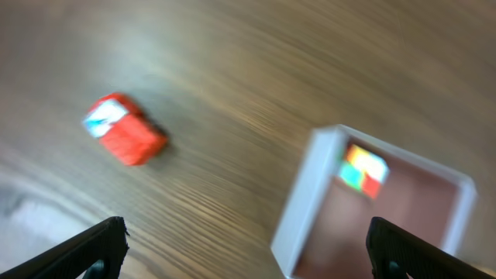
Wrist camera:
### If a cursor moved straight across the picture from left to right, would it pass the colour cube near (364, 170) before the red block toy?
no

### If the photo were rotated 180 degrees, which side of the colour cube near (364, 170) would the red block toy be on, right or left?
right

### Sweeping upward from the bottom border of the picture, would the colour cube near (364, 170) be reached after the red block toy?
no

### Pushing a blind up over this picture from the bottom, which disappears first: the red block toy or the colour cube near (364, 170)?
the colour cube

